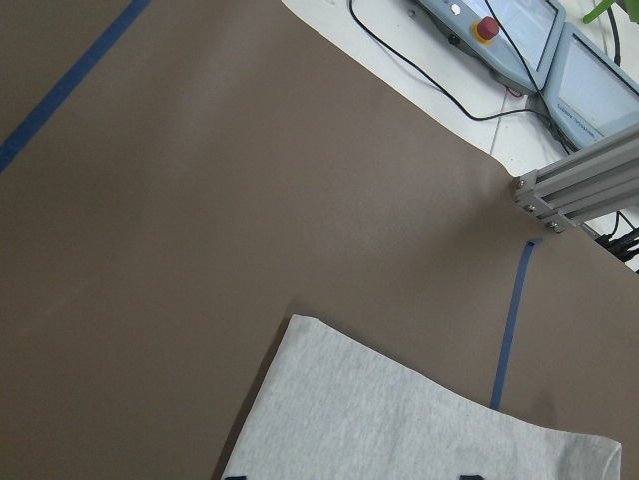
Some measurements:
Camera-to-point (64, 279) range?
Around 0.269 metres.

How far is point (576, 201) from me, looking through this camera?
Around 0.428 metres.

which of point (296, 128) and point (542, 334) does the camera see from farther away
Point (542, 334).

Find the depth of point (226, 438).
Around 0.283 metres.

